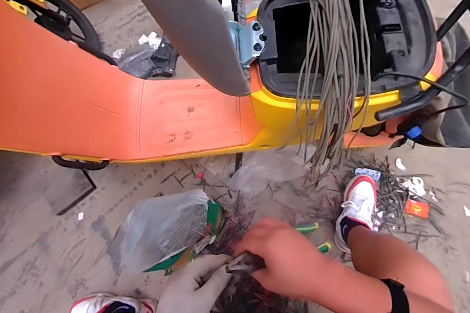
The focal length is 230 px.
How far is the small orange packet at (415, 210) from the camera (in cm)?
86.5
